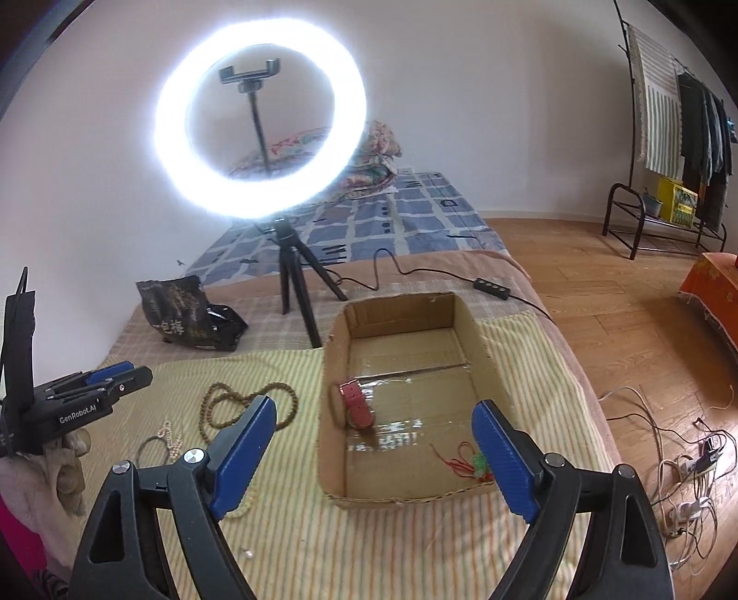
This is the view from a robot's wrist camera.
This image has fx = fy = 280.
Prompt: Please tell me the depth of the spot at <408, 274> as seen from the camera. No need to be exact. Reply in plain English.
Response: Roughly 55 centimeters from the viewpoint.

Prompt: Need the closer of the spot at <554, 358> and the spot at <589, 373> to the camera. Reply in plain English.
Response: The spot at <554, 358> sits closer.

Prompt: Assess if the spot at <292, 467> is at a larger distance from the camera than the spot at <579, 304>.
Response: no

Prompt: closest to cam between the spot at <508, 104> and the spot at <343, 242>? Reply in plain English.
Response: The spot at <343, 242> is nearer.

